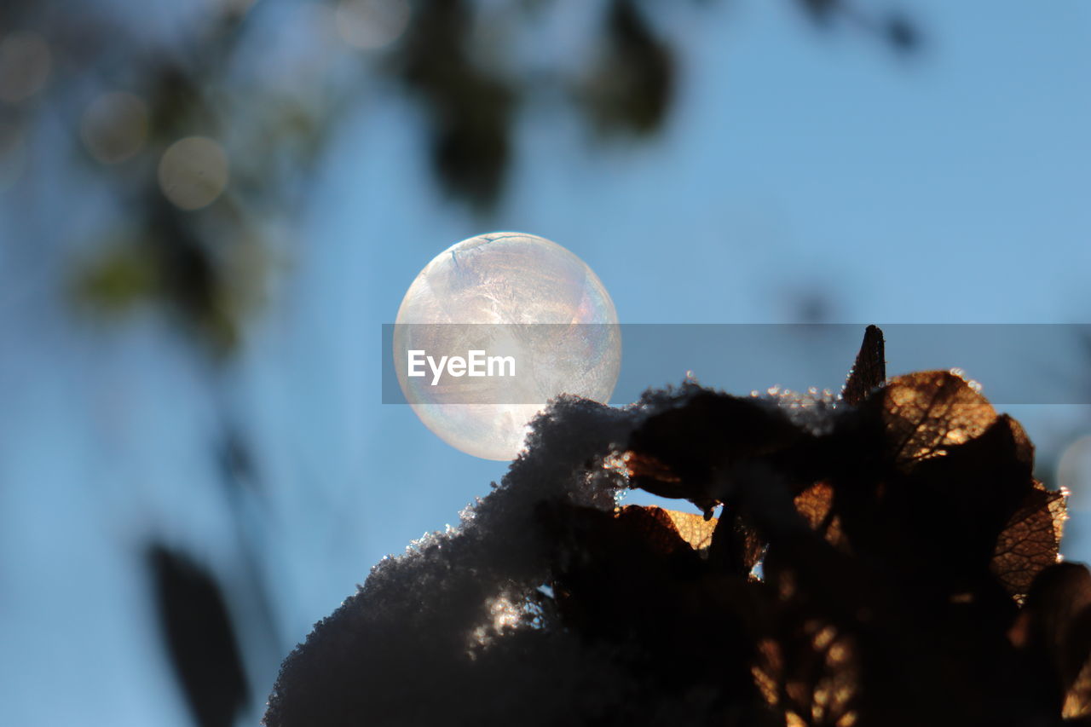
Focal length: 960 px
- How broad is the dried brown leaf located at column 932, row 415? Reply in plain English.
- 0.6 inches, roughly.
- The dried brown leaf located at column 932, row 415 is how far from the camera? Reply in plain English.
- Roughly 5.8 inches from the viewpoint.
